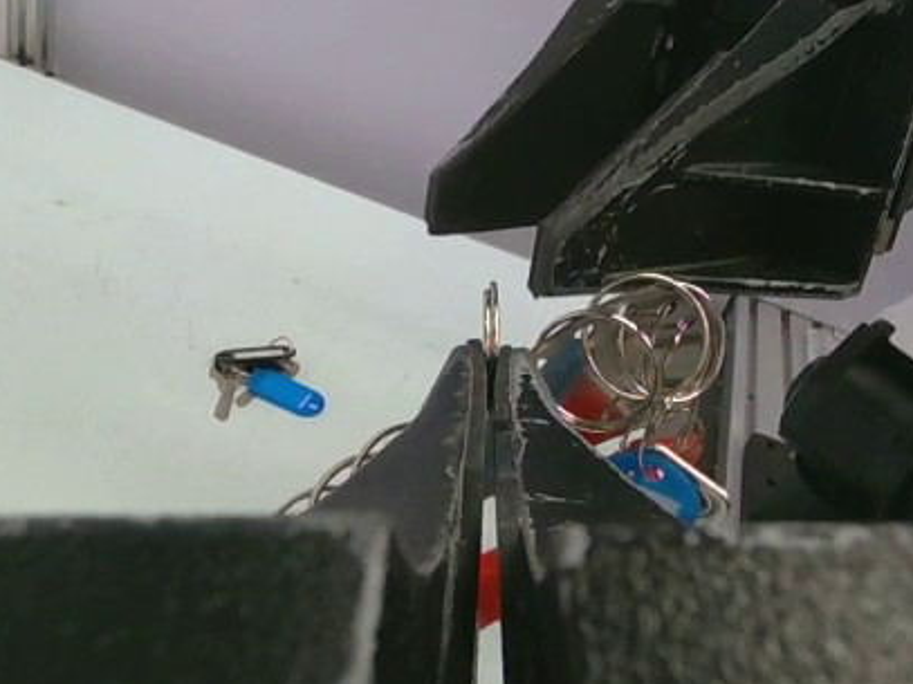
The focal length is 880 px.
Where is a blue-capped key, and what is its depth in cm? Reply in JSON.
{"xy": [272, 384], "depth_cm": 52.1}
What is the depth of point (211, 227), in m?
0.658
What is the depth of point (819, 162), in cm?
19.3
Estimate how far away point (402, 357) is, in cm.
58.4
